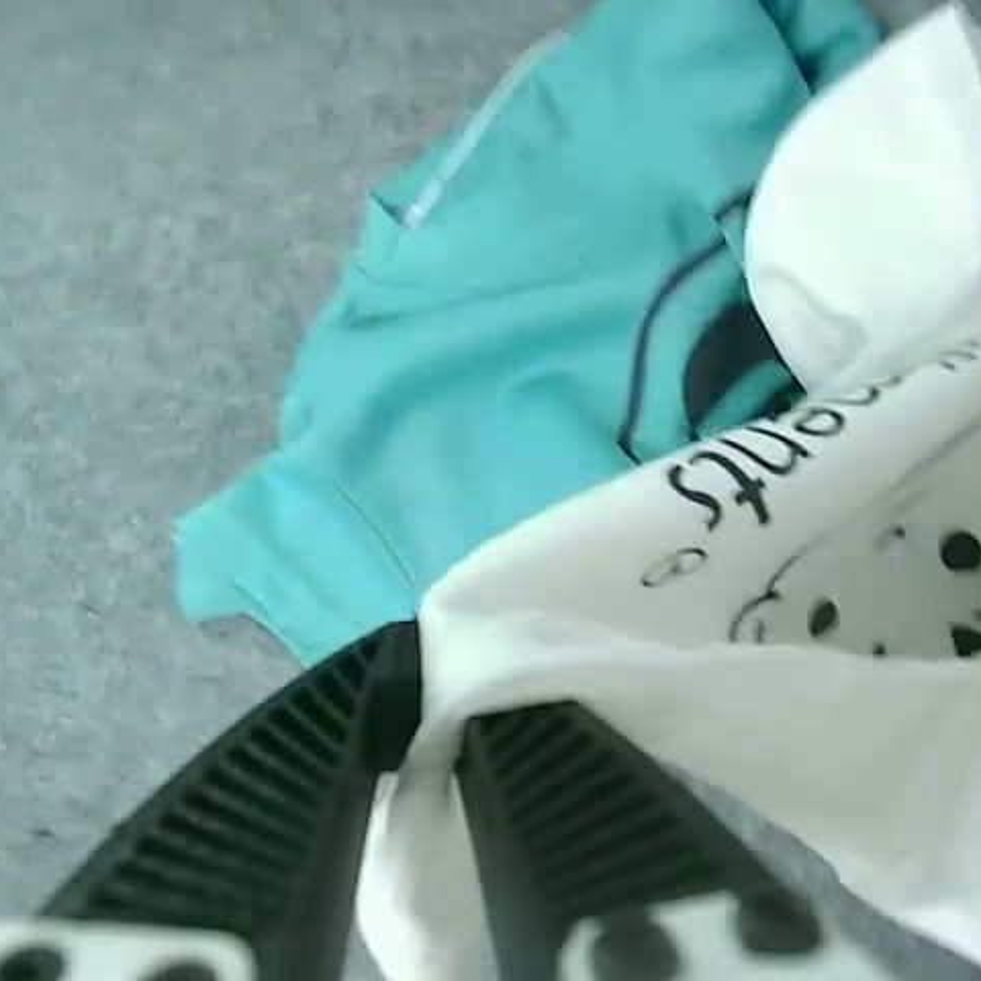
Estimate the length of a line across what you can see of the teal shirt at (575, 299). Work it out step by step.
Actual span ≈ 26.3 cm
Edge pixels: (200, 618), (876, 44)
Span in pixels = √((876 - 200)² + (618 - 44)²) = 887 px
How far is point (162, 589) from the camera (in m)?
0.32
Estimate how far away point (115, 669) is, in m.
0.33
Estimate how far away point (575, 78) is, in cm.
25.5
